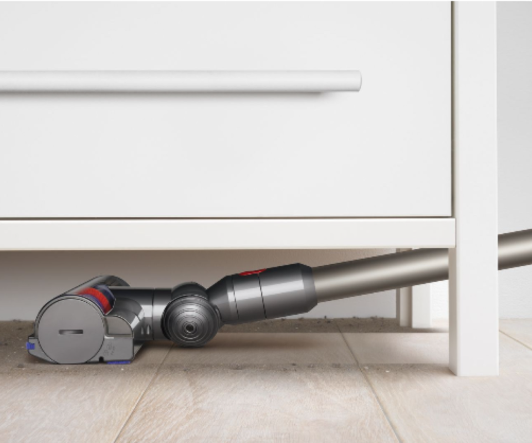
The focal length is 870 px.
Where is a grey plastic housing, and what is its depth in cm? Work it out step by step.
Position in the image: (265, 294)
Edge pixels: (210, 302), (313, 286)
Apparent size = √((313 − 210)² + (302 − 286)²) = 104 px
True size ≈ 10.8 cm
Depth = focal length × true size / apparent size = 870 × 10.8 / 104 = 90.3 cm
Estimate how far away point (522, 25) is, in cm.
116.5
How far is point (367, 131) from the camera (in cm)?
80.8
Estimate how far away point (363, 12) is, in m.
0.806
